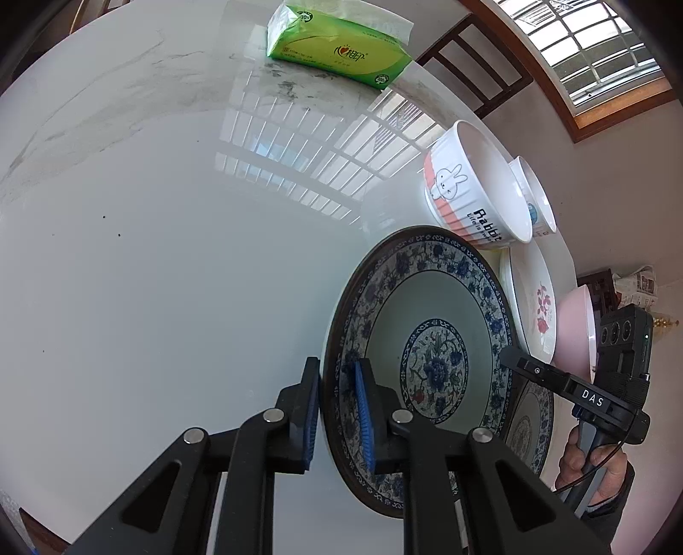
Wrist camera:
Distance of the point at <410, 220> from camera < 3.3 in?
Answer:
no
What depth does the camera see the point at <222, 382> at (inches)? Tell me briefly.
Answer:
Depth: 4.2 in.
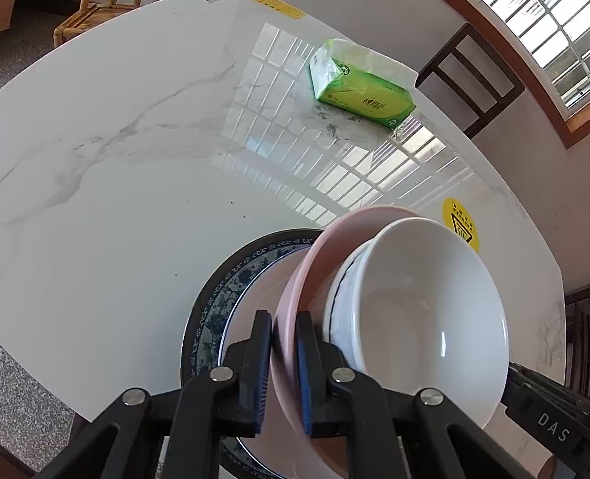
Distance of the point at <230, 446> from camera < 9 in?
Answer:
yes
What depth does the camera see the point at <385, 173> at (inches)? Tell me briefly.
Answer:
Depth: 13.1 in.
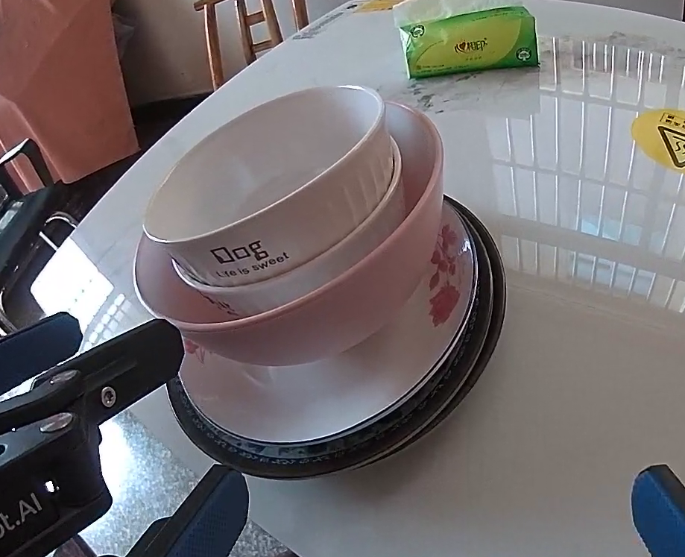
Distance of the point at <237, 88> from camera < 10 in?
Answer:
no
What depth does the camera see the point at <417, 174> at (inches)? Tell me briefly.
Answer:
Depth: 7.4 in.
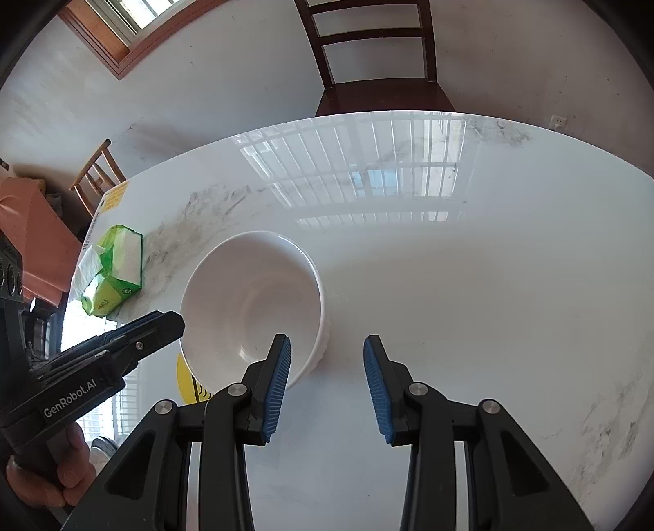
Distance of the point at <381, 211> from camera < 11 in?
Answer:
yes
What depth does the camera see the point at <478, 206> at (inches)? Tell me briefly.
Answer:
Depth: 7.5 in.
